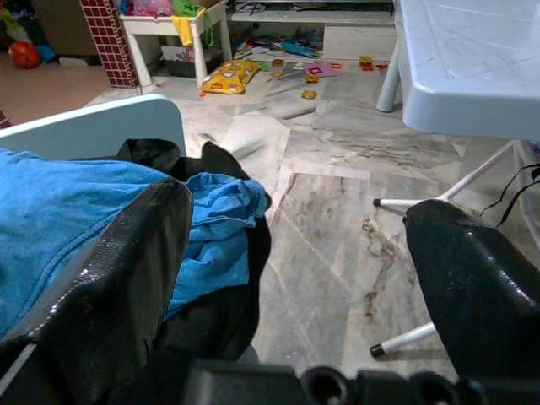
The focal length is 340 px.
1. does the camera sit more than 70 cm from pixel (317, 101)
Yep.
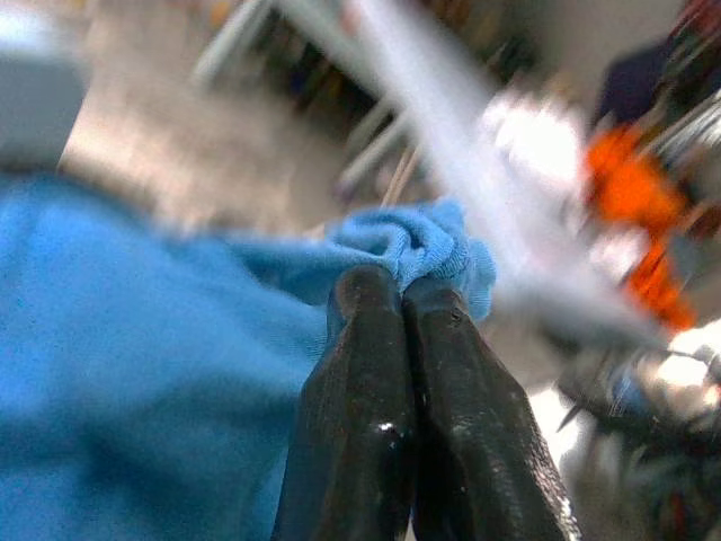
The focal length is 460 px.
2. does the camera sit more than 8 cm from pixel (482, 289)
Yep.
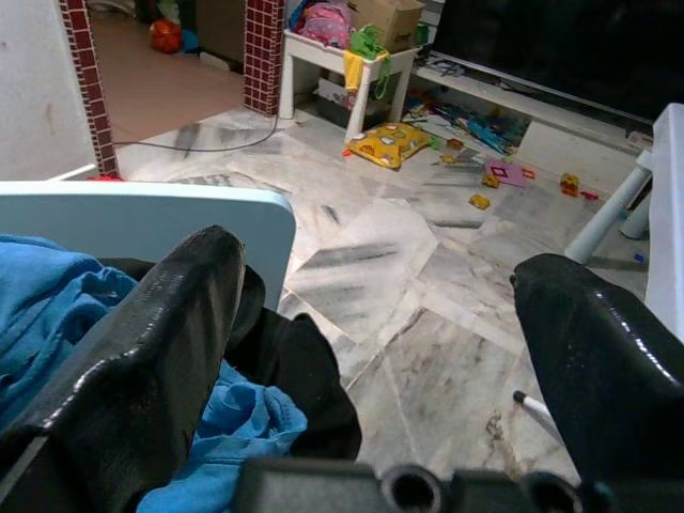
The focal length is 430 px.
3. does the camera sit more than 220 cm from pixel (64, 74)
Nope.
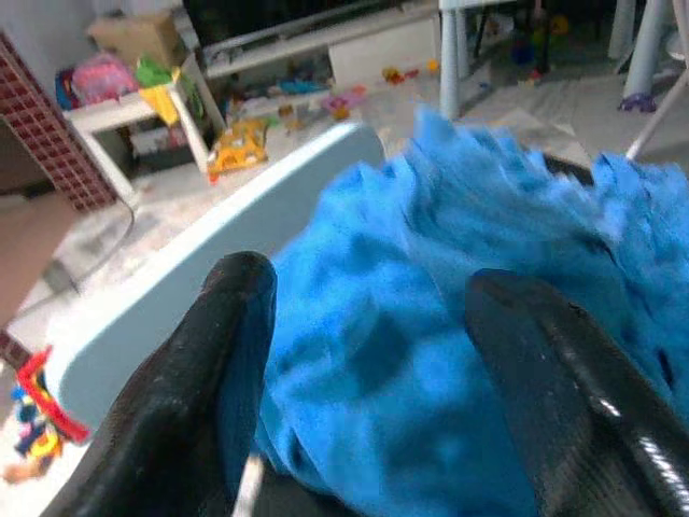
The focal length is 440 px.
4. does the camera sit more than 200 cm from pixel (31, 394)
Nope.
